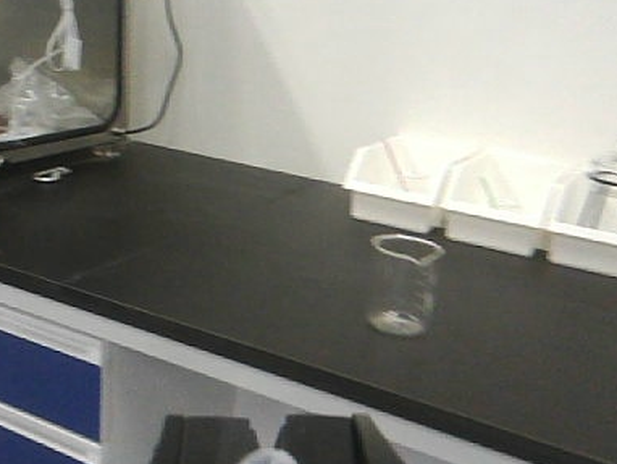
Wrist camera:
Tell me how far into the scene point [612, 152] sits, measured from the camera. Measure in inches. Tell me briefly.
Answer: 47.8 inches or so.
Give the depth of point [176, 337] relative to the camera. Measure in inches. Tell me briefly.
Answer: Approximately 34.3 inches.
Please identify which of point [191, 354] and point [214, 120] is nearest the camera. Tell me briefly.
Answer: It's point [191, 354].
